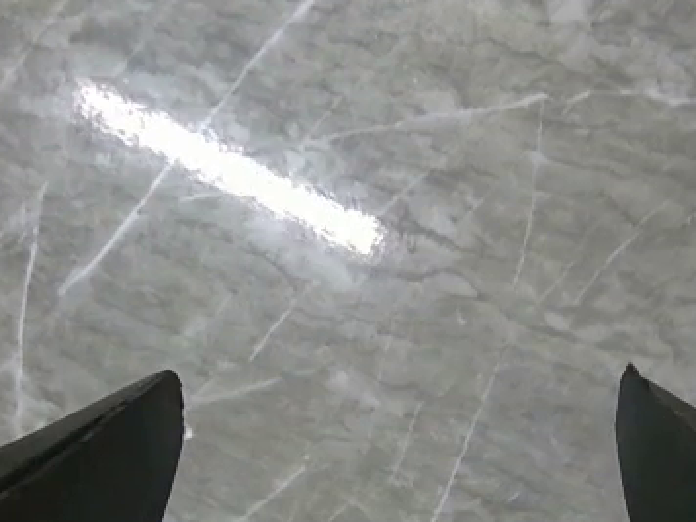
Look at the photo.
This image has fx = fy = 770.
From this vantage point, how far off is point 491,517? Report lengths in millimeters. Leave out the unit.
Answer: 303
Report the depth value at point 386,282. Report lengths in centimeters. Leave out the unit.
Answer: 29.9
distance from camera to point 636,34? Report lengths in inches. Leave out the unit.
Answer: 9.9
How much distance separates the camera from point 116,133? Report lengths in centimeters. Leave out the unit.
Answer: 32.7
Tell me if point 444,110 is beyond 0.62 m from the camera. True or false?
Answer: False.
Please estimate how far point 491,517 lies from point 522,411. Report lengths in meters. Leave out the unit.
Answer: 0.048
